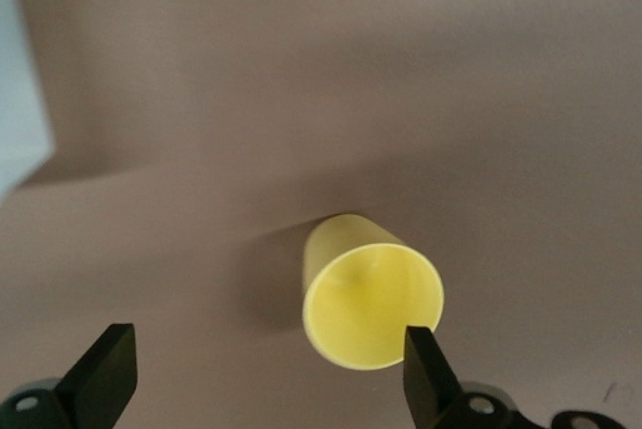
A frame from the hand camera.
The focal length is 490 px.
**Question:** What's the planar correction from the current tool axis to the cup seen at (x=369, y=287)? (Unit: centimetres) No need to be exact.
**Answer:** right by 6cm and down by 3cm

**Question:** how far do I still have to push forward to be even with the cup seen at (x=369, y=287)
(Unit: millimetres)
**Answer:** 159mm

